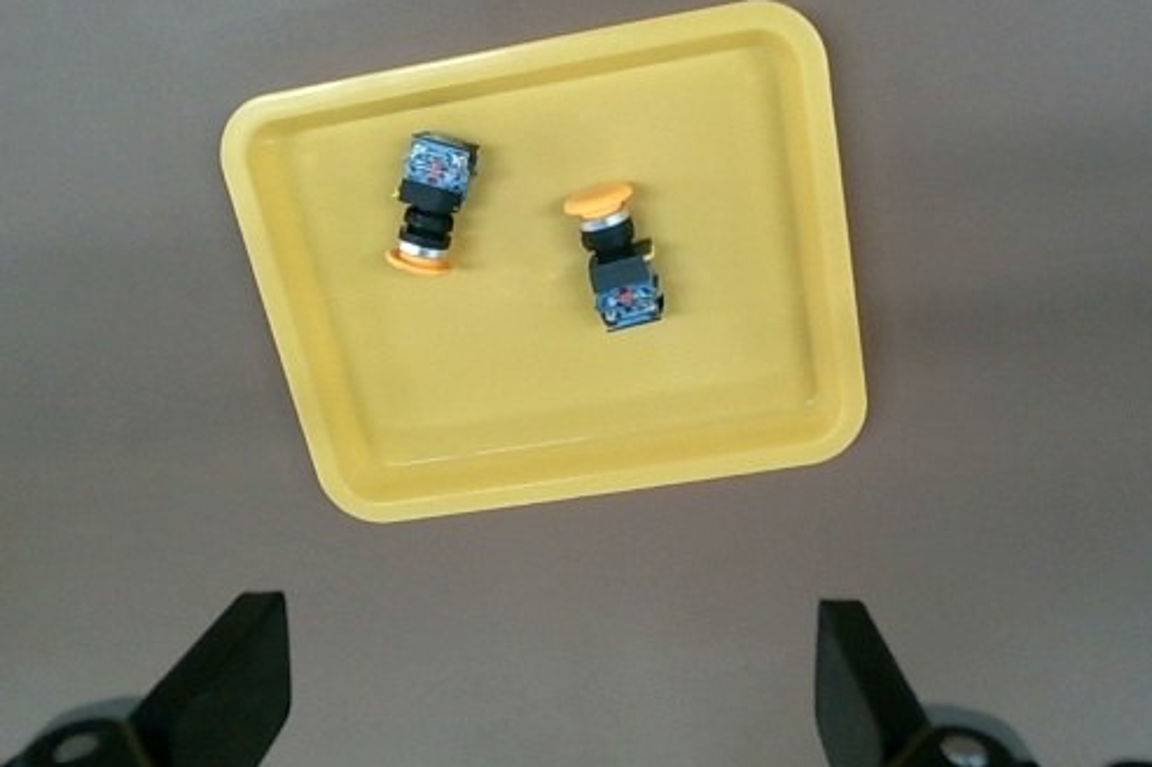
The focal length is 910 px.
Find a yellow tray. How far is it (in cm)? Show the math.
Position in the image: (473, 387)
Edge pixels: (272, 327), (844, 219)
Size in the image = √((844 - 272)² + (327 - 219)²) = 582 px
Actual size ≈ 33.0 cm
Depth = focal length × actual size / size in the image = 910 × 33.0 / 582 = 51.6 cm
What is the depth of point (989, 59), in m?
0.486
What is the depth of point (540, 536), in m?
0.588
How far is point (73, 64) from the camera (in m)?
0.517
